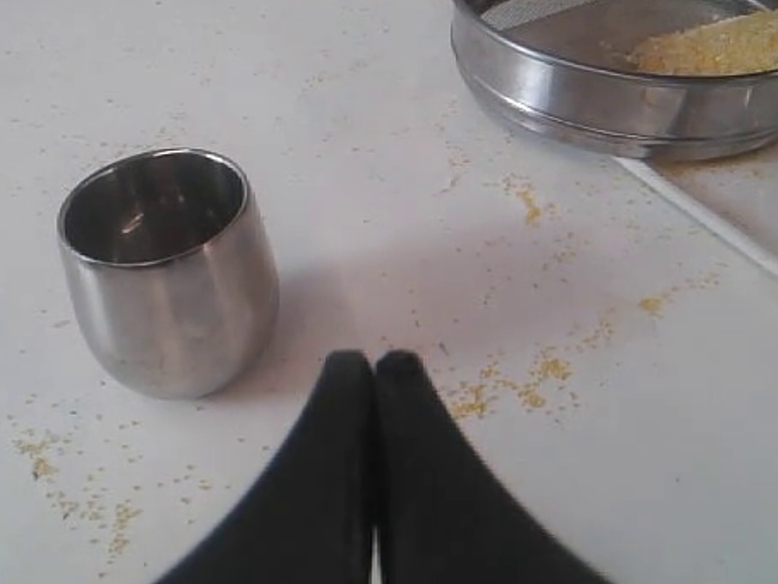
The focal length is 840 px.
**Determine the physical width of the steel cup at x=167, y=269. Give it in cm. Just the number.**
6.8

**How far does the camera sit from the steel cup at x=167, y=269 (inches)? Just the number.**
10.4

